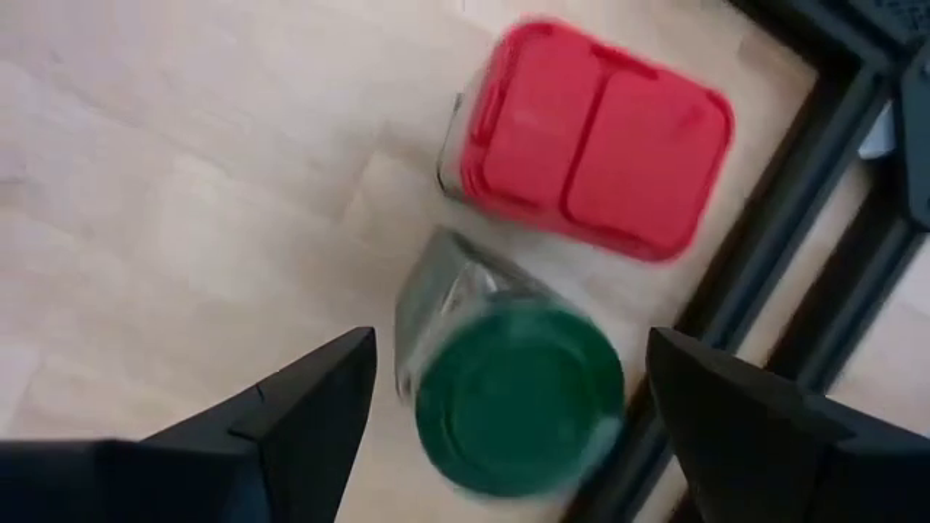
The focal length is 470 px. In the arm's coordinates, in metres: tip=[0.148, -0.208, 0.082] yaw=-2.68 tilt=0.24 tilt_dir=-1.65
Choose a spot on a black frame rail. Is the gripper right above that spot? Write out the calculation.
Black frame rail: at (858, 37)
Spot straight below the gripper: (512, 344)
Offset right in the picture ≈ 0.151 m
Offset up in the picture ≈ 0.096 m
Picture right, in the arm's axes = (cos(yaw), sin(yaw)) = (cos(-2.68), sin(-2.68)) = (-0.895, -0.445)
Picture up, in the arm's axes = (-sin(yaw), cos(yaw)) = (0.445, -0.895)
Move = offset right × picture right + offset up × picture up = 0.151 × (-0.895, -0.445) + 0.096 × (0.445, -0.895) = (-0.092, -0.153) m
Target = tip + move = (0.148, -0.208) + (-0.092, -0.153) = (0.056, -0.361) m
Distance to move = √((-0.092)² + (-0.153)²) = 0.179 m
Lined up (within 0.02 m)? 0.179 ≥ 0.02, so no
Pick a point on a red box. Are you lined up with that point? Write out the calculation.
Red box: at (589, 140)
Spot straight below the gripper: (512, 344)
Offset right in the picture ≈ 0.019 m
Offset up in the picture ≈ 0.047 m
Picture right, in the arm's axes = (cos(yaw), sin(yaw)) = (cos(-2.68), sin(-2.68)) = (-0.895, -0.445)
Picture up, in the arm's axes = (-sin(yaw), cos(yaw)) = (0.445, -0.895)
Move = offset right × picture right + offset up × picture up = 0.019 × (-0.895, -0.445) + 0.047 × (0.445, -0.895) = (0.004, -0.051) m
Target = tip + move = (0.148, -0.208) + (0.004, -0.051) = (0.152, -0.259) m
Distance to move = √(0.004² + (-0.051)²) = 0.051 m
Lined up (within 0.02 m)? 0.051 ≥ 0.02, so no
